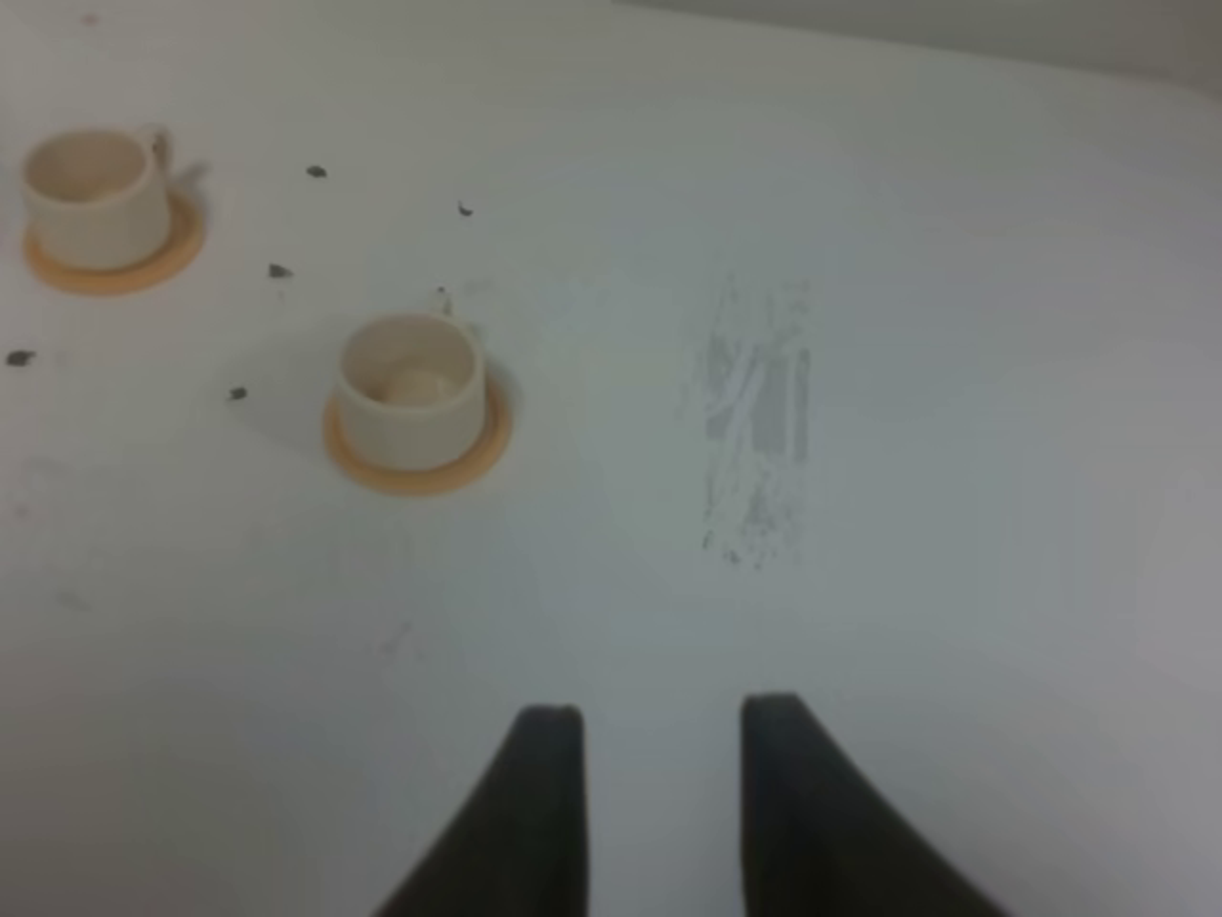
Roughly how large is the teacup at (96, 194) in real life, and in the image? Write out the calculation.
Physical size ≈ 6.3 cm
Endpoints: (93, 130), (100, 271)
Size in pixels = √((100 - 93)² + (271 - 130)²) = 141 px
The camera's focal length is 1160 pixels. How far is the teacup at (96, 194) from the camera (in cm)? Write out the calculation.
Distance from the camera = focal length · physical size / size in pixels = 1160 · 6.3 / 141 = 51.8 cm
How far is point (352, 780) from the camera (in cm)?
37.4
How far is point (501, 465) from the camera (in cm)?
46.3
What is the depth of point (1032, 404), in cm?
51.0
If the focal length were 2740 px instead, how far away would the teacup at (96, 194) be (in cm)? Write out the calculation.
Distance from the camera = focal length · physical size / size in pixels = 2740 · 6.3 / 141 = 122.4 cm
